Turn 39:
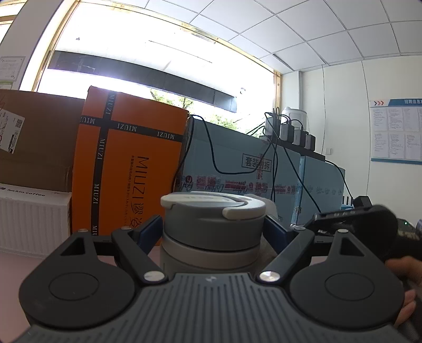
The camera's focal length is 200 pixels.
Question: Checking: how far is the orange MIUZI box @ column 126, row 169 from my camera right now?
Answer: 0.32 m

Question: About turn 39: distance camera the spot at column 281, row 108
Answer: 2.93 m

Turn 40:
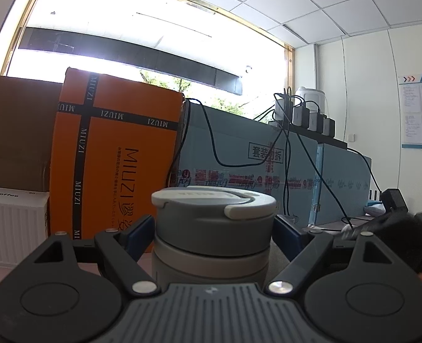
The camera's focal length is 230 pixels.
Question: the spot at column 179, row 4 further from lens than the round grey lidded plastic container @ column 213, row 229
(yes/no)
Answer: yes

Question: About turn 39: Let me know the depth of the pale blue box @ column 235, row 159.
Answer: 0.48 m

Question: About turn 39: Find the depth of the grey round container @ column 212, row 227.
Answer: 0.10 m

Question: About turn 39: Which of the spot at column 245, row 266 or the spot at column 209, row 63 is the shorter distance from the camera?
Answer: the spot at column 245, row 266

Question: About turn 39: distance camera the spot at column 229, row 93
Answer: 3.85 m

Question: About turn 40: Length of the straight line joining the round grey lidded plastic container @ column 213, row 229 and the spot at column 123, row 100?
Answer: 0.28 m

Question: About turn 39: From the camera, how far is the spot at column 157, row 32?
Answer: 2.17 m

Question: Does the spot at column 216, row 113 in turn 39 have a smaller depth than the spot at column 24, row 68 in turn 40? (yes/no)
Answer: no

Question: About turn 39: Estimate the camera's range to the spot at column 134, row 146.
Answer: 0.32 m

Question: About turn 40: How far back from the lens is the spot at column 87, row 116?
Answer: 0.29 m

